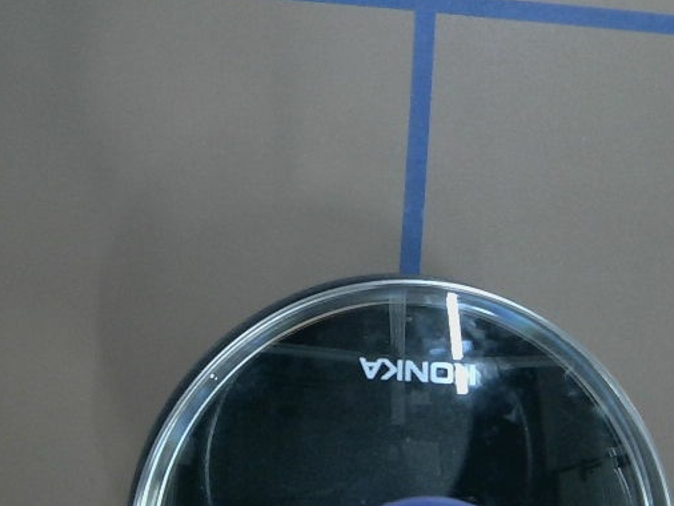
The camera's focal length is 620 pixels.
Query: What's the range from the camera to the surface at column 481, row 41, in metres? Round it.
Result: 0.30 metres or so.
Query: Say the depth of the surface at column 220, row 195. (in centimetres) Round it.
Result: It's about 29 centimetres away.
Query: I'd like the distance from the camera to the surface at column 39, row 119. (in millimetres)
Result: Maybe 289 millimetres.
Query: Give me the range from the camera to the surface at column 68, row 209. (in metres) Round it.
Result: It's roughly 0.29 metres from the lens.
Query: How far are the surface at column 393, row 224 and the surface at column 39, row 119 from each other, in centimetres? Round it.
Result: Close to 17 centimetres.
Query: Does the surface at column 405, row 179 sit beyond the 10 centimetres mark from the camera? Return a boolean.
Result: true
